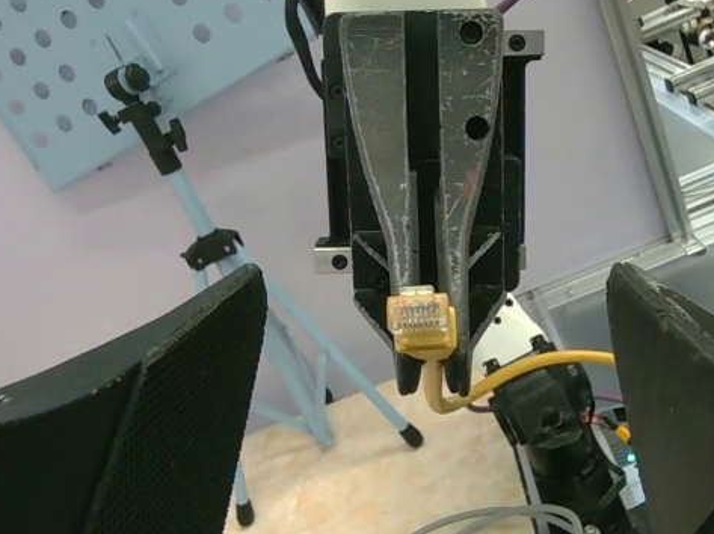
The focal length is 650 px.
[INFO] the yellow plug at (420, 313) distance from fingertips: 1.3 cm
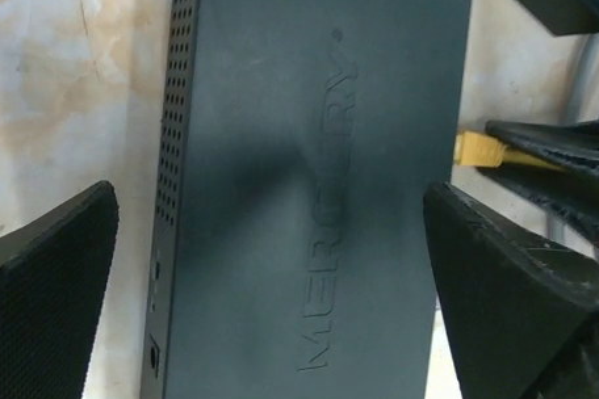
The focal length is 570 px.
[INFO] the yellow plug at (481, 150) distance from fingertips: 10.2 cm
